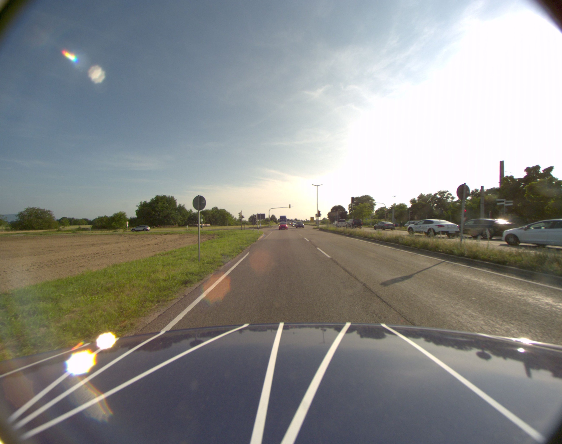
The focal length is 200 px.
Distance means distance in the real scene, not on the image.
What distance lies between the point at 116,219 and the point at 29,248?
59.9 meters

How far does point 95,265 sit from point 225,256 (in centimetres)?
719

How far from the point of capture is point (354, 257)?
8531mm

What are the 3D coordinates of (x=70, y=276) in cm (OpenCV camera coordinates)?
(-908, 225, 846)

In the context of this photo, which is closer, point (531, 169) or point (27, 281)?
point (27, 281)

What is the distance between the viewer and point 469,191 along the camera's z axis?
7447 millimetres

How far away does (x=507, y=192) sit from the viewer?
24.6 meters

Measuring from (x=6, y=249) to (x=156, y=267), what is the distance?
75.9 ft

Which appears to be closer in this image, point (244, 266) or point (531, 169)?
point (244, 266)

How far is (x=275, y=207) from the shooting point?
5722 centimetres

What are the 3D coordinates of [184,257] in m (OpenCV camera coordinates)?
(-4.94, 1.66, 9.98)

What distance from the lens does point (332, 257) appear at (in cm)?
849

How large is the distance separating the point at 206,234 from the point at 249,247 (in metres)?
20.4

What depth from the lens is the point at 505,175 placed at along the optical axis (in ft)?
84.9

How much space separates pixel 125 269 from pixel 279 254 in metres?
6.66

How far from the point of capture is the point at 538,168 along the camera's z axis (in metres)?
23.8

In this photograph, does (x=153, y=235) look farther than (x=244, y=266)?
Yes

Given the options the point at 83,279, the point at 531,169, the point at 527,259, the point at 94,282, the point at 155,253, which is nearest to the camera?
the point at 527,259

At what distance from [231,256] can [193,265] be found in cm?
173

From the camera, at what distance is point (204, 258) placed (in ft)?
29.4

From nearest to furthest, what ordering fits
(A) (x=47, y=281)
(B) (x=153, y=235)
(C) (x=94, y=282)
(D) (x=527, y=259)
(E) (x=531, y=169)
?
(D) (x=527, y=259)
(C) (x=94, y=282)
(A) (x=47, y=281)
(E) (x=531, y=169)
(B) (x=153, y=235)

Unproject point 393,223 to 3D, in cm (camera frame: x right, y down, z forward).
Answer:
(1715, -5, 3037)

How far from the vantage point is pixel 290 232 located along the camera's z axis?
25358mm
